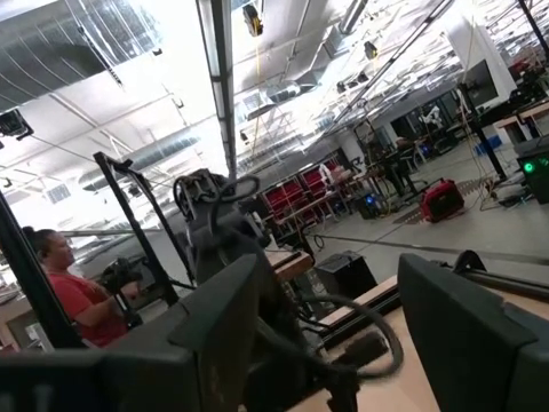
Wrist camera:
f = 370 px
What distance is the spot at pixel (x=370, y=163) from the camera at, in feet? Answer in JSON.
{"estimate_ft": 18.0}
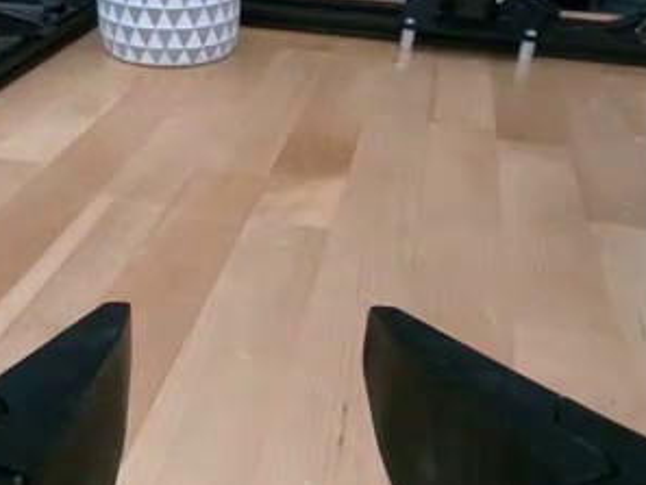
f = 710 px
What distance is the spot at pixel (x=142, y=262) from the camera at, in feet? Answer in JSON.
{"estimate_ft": 1.2}
